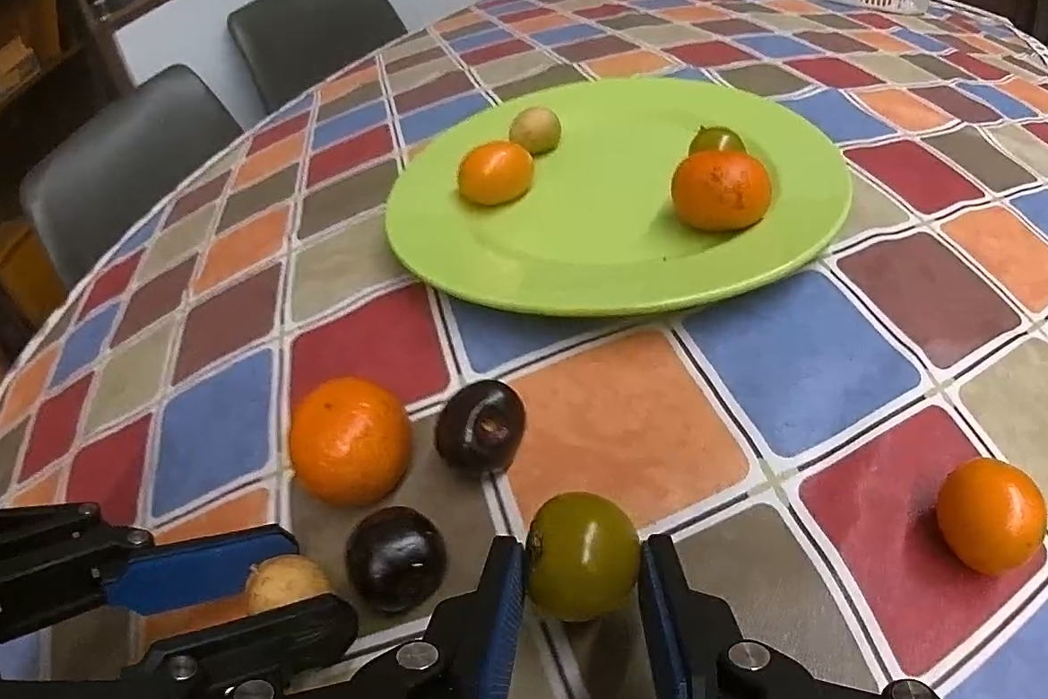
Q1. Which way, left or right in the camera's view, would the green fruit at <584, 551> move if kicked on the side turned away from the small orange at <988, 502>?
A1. right

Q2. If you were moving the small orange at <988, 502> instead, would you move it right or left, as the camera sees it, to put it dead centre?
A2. left

